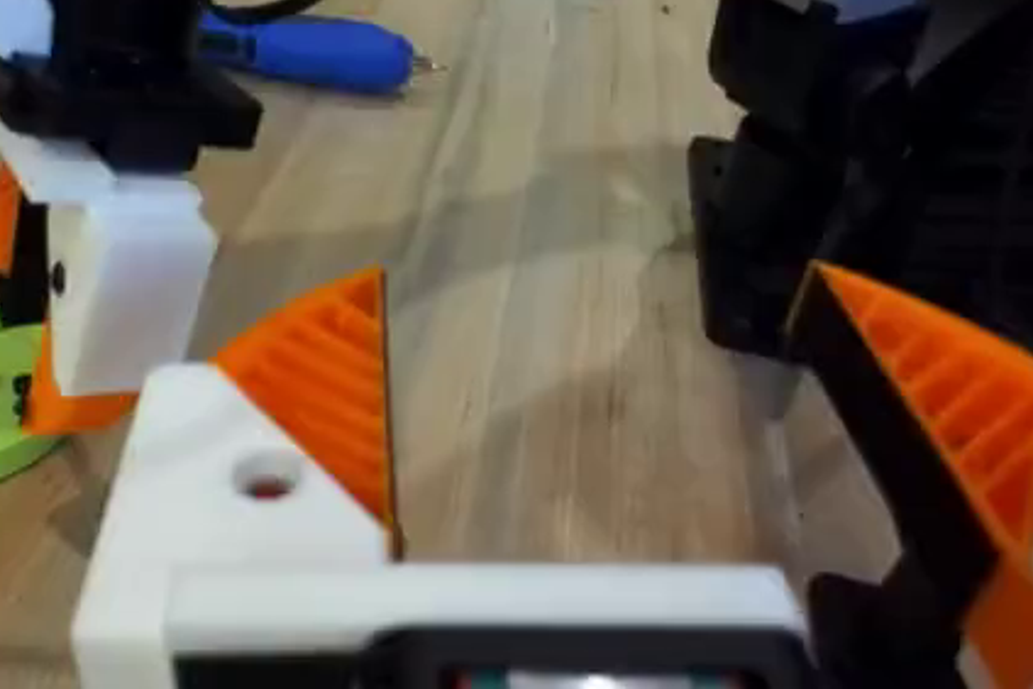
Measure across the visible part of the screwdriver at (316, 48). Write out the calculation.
True span ≈ 4.2 cm
Edges: (313, 85), (320, 19)
Span in pixels = √((320 − 313)² + (85 − 19)²) = 66 px
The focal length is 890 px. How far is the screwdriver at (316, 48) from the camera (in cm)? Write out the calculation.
Distance = focal length × true span / span in pixels = 890 × 4.2 / 66 = 56.6 cm
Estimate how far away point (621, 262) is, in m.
0.478
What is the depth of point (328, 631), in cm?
8.9
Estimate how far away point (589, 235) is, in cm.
49.6
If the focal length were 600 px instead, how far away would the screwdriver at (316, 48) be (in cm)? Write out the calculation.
Distance = focal length × true span / span in pixels = 600 × 4.2 / 66 = 38.2 cm
